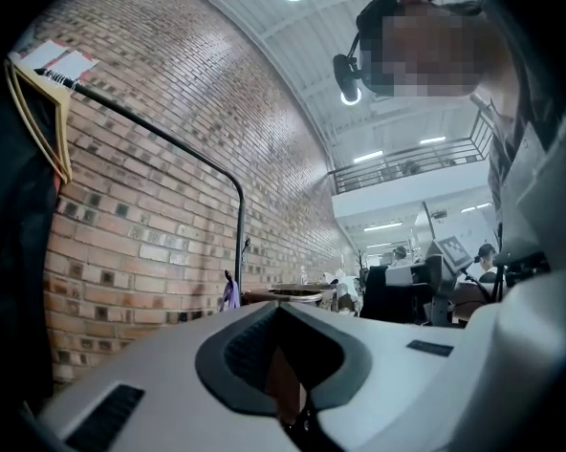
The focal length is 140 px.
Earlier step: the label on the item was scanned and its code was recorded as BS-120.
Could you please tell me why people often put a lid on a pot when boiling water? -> A lid keeps the heat in, so the water boils faster.
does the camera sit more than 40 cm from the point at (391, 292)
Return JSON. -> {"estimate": false}
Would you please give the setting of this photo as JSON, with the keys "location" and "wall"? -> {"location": "indoors", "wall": "brick"}
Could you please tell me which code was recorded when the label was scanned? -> The recorded code was BS-120.
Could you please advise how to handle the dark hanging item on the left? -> Lift it gently by the top.
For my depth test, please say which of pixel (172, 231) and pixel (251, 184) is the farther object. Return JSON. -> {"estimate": "pixel (251, 184)"}
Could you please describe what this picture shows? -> A wide-angle view from a gripper shows a tall indoor space with a black rail, a dark item hanging at the left, a person leaning in close with their face blurred out, and other people further back.
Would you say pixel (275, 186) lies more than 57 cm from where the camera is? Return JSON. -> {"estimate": true}
